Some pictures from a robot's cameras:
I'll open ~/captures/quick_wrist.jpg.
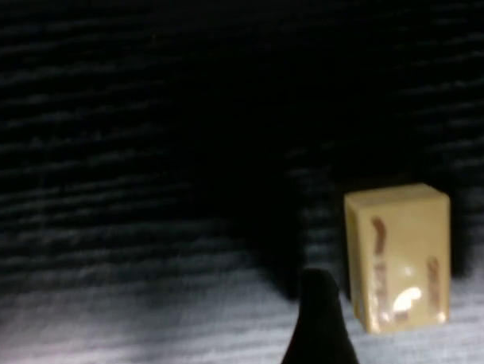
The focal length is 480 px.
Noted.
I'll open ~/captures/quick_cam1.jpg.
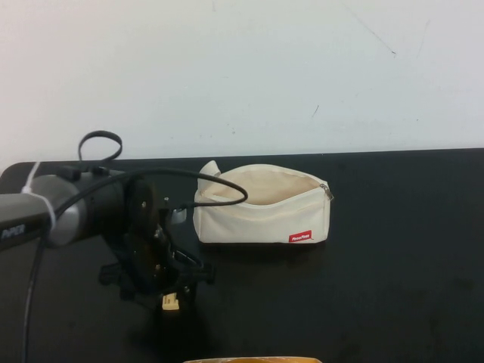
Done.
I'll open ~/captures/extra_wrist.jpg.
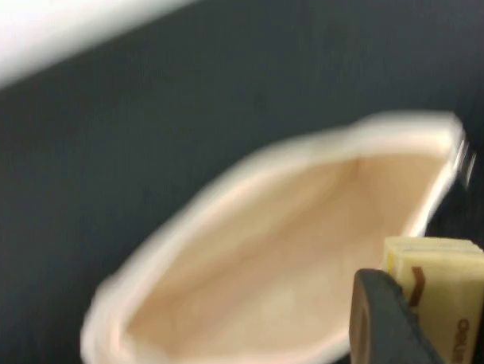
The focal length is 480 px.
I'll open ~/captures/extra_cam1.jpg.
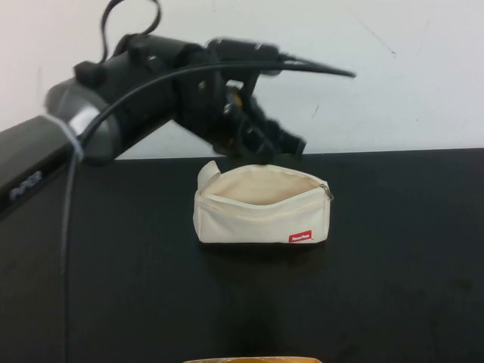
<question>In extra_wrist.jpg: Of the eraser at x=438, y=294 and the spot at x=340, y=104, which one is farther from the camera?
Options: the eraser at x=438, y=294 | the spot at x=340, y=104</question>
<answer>the spot at x=340, y=104</answer>
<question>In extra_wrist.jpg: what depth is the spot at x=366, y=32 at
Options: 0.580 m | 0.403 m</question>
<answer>0.403 m</answer>
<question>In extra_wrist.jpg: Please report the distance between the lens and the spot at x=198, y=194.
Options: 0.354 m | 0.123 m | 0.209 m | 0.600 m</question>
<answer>0.354 m</answer>
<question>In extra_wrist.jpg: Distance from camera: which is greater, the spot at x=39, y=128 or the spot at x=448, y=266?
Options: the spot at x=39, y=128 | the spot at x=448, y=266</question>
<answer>the spot at x=39, y=128</answer>
